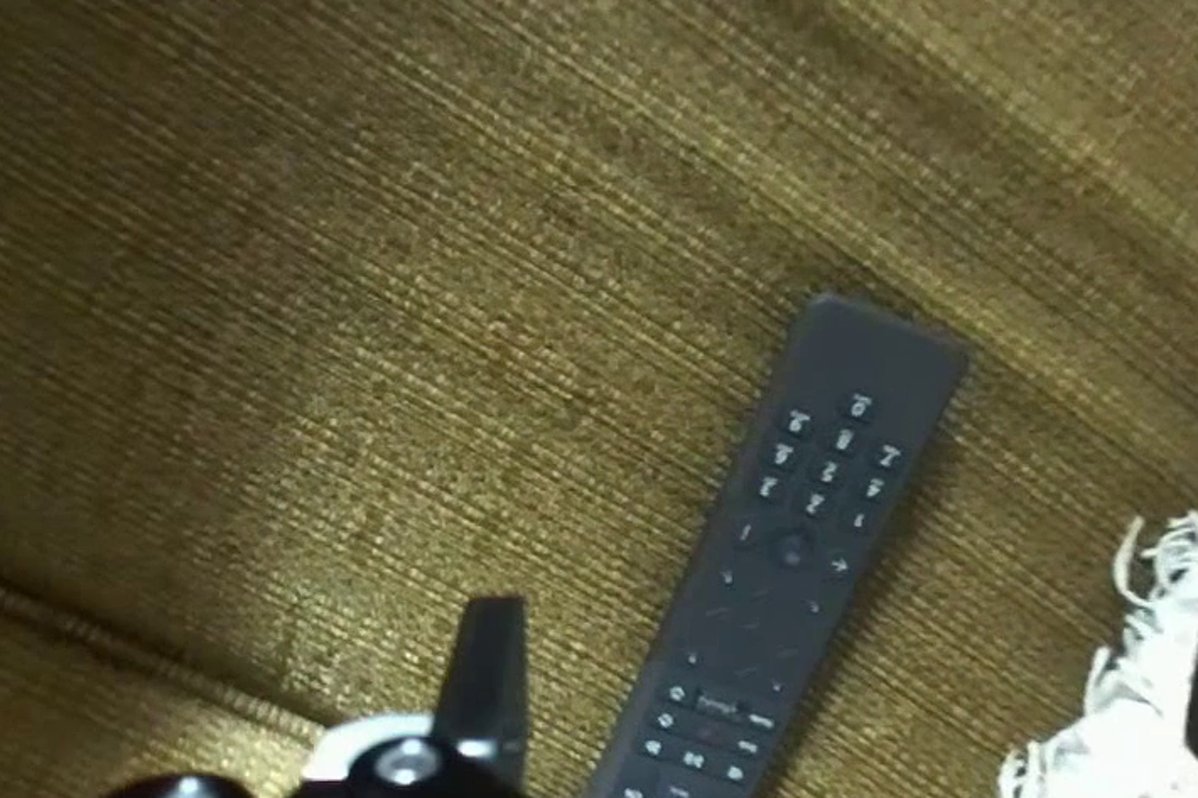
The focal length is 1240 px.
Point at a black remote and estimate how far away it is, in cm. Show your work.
Pixel: (780, 572)
Edges: (697, 543), (850, 613)
Span in the image = √((850 - 697)² + (613 - 543)²) = 168 px
Physical span ≈ 4.7 cm
Distance = focal length × physical span / span in the image = 1240 × 4.7 / 168 = 34.7 cm
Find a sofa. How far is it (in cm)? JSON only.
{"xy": [206, 237], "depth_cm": 31.5}
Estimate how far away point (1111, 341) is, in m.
0.342
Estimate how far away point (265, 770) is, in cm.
35.5
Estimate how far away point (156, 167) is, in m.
0.310
